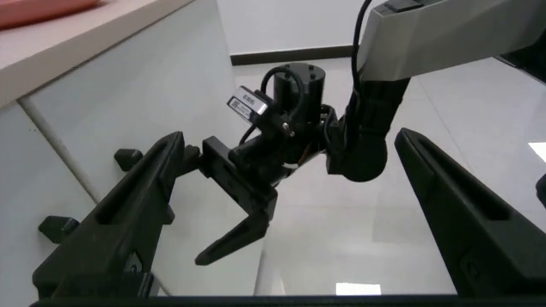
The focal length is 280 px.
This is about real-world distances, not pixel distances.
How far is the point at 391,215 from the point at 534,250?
3.067 ft

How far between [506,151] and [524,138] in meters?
0.12

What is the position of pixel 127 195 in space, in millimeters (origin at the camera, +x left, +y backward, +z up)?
(47, -91, -14)

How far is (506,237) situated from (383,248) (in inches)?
34.07

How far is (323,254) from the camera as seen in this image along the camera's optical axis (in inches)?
34.55

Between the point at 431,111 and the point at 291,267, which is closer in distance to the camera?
the point at 291,267

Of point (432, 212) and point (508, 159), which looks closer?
point (432, 212)

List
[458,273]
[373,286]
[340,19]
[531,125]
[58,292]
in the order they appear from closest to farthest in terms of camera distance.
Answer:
[58,292] → [458,273] → [373,286] → [531,125] → [340,19]

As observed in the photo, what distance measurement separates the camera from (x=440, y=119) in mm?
1228

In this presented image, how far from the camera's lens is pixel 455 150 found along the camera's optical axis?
106.8 cm

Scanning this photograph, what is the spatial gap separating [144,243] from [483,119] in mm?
1452

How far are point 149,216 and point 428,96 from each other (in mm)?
1550

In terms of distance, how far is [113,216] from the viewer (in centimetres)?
8.4

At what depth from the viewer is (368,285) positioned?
0.78 m

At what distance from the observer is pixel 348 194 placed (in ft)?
3.35

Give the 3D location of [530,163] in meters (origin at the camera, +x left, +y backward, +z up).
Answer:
(-0.904, -0.973, -0.037)

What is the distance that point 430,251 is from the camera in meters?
0.82

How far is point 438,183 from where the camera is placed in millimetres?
96

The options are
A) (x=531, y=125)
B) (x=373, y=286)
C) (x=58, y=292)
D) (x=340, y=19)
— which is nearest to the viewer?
(x=58, y=292)

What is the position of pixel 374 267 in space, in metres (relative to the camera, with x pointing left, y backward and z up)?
(-0.297, -0.812, -0.333)

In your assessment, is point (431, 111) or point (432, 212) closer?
point (432, 212)

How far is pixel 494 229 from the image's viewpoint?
75mm

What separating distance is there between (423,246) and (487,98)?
89.1cm
